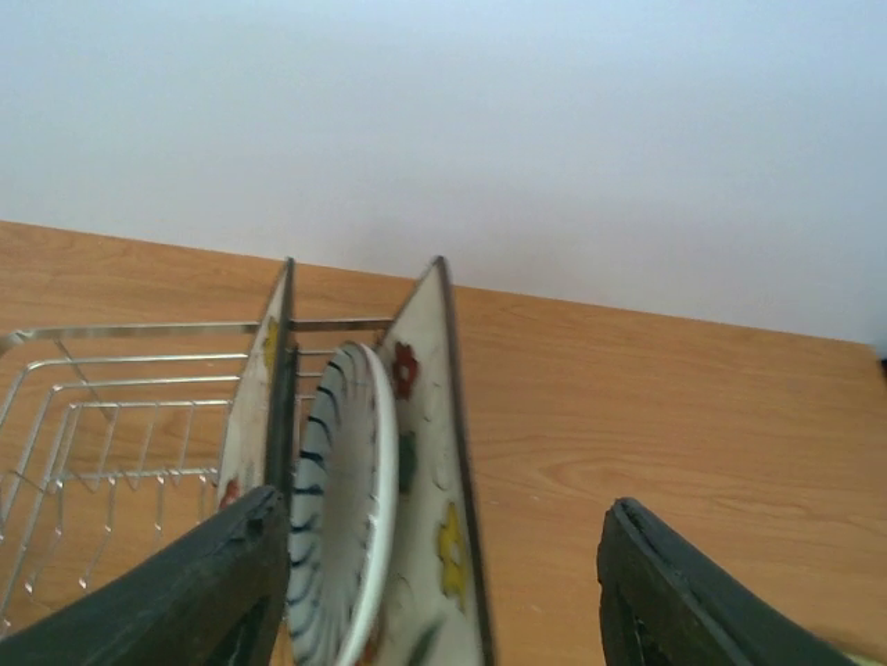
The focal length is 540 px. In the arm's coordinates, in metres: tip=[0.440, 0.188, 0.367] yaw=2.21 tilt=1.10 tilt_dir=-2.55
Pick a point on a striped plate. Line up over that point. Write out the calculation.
Striped plate: at (347, 443)
Where the gripper would land: (422, 638)
Gap right in the picture ≈ -0.051 m
Gap up in the picture ≈ 0.119 m
Picture right, in the arm's axes = (cos(yaw), sin(yaw)) = (cos(2.21), sin(2.21)) = (-0.597, 0.803)
Picture up, in the arm's axes = (-sin(yaw), cos(yaw)) = (-0.803, -0.597)
Move = gap right × picture right + gap up × picture up = -0.051 × (-0.597, 0.803) + 0.119 × (-0.803, -0.597) = (-0.065, -0.112) m
Goal = tip + move = (0.440, 0.188) + (-0.065, -0.112) = (0.375, 0.076) m
Distance to move = √((-0.065)² + (-0.112)²) = 0.129 m
Lined up already (within 0.02 m)? 0.129 ≥ 0.02, so no
